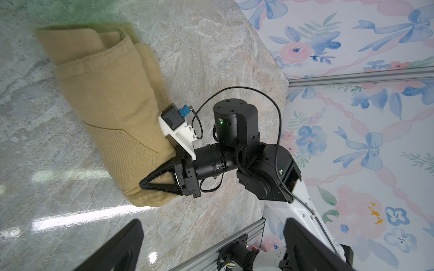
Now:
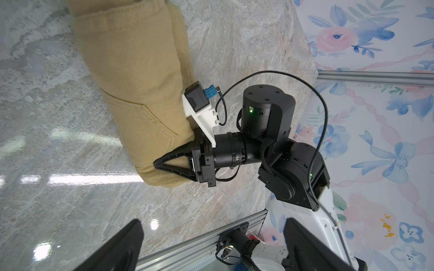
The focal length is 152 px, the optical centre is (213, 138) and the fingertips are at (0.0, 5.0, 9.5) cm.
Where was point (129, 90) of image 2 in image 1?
[108, 119]
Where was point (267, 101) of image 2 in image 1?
[232, 112]
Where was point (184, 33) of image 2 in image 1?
[156, 65]
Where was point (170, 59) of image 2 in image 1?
[143, 88]
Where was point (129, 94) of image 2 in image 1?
[108, 122]
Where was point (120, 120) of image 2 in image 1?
[102, 146]
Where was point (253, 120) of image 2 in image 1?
[225, 130]
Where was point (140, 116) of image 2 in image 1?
[120, 140]
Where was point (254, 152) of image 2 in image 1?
[232, 158]
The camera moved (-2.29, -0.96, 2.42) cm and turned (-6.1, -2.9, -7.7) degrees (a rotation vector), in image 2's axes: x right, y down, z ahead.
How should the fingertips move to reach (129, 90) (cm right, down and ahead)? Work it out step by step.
In image 1: (108, 119)
Lens distortion: small
Without the rotation = (108, 119) rotated by (6.1, 2.9, 7.7) degrees = (121, 90)
Disparity in x = 121 - 129 = -8 px, too small to triangulate
Depth by eye ~ 15.6 cm
Right of the camera ~ -8.6 cm
Down from the camera ~ -4.6 cm
From the fingertips = (right, down, depth) - fingertips = (-8.6, -4.6, 15.6) - (0.0, 5.0, 9.5) = (-8.6, -9.6, 6.1) cm
Would the fingertips close on that exact spot? no
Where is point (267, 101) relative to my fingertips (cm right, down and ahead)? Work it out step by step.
In image 1: (232, 112)
Lens distortion: small
Without the rotation = (232, 112) rotated by (6.1, 2.9, 7.7) degrees = (245, 98)
Disparity in x = 245 - 267 = -22 px
Pixels from centre = 245 - 213 = 32 px
Depth = (focal length * move right - pixels from centre * move ahead) / disparity = (152 * (-2.29) - 32 * 2.42) / (-22) = (-348.08 - 77.44) / (-22) = -425.52 / (-22) = 19.3 cm
Right of the camera ~ 6.8 cm
Down from the camera ~ -4.3 cm
From the fingertips = (right, down, depth) - fingertips = (6.8, -4.3, 19.3) - (0.0, 5.0, 9.5) = (6.8, -9.3, 9.8) cm
Would the fingertips close on that exact spot? no
